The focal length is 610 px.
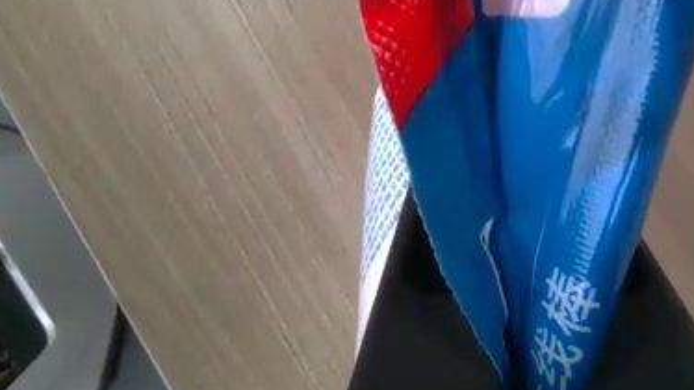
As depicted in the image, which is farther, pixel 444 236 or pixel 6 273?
pixel 6 273

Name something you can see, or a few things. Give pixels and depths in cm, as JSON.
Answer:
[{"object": "packet", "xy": [546, 54], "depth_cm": 6.1}]

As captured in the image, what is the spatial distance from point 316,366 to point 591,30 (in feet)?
1.024

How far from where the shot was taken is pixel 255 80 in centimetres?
36.4

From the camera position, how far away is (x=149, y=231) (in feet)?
1.120

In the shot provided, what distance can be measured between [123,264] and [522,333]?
11.70 inches

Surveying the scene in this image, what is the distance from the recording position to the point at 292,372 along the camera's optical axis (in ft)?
1.126

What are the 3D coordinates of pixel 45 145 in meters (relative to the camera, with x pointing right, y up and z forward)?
(-0.153, 0.027, 0.338)

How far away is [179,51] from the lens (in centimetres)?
35.9

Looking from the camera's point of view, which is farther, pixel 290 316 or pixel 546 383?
pixel 290 316

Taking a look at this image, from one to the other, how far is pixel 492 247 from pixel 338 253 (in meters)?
0.286

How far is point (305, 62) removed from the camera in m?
0.372

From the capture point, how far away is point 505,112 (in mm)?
67

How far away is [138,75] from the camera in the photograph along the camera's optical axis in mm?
353

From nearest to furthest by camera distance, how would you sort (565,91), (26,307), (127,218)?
1. (565,91)
2. (127,218)
3. (26,307)

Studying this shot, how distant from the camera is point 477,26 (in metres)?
0.067

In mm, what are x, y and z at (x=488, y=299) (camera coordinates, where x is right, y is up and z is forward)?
(18, -13, 74)

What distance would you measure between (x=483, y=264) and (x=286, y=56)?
0.316 metres
